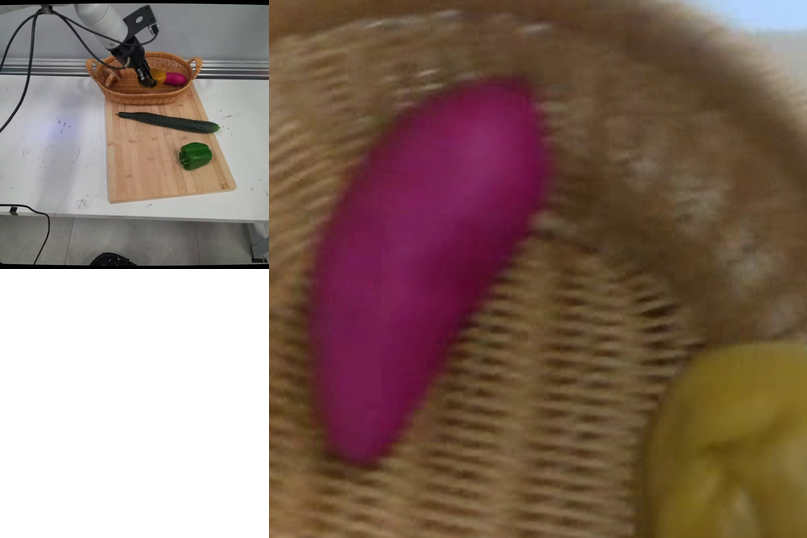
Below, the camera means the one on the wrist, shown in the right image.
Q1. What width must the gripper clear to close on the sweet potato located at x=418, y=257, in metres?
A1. Around 0.047 metres.

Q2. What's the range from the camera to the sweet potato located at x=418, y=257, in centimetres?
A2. Around 33.2 centimetres.

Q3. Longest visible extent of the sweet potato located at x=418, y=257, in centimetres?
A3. Around 10.4 centimetres.

